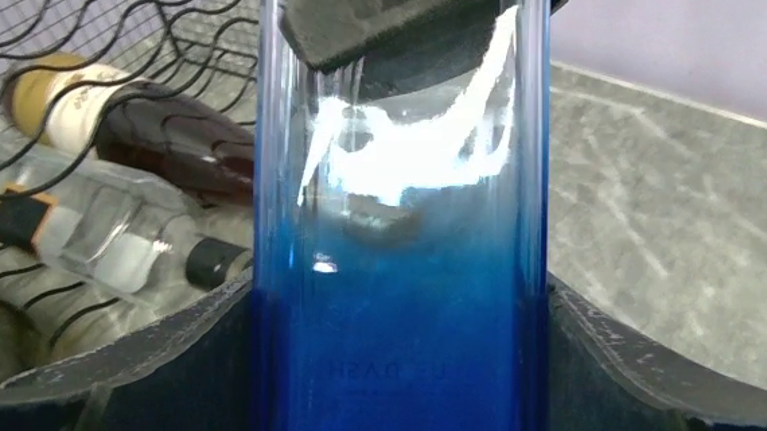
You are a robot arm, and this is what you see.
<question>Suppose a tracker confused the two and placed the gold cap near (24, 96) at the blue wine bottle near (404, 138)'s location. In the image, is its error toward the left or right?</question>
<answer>Right</answer>
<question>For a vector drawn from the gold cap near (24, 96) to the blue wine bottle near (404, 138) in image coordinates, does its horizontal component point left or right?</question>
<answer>Right</answer>
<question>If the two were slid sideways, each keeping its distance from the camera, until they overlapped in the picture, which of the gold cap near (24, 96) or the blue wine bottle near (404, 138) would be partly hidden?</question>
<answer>The gold cap</answer>
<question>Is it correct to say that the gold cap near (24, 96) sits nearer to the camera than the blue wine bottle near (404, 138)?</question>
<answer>No</answer>
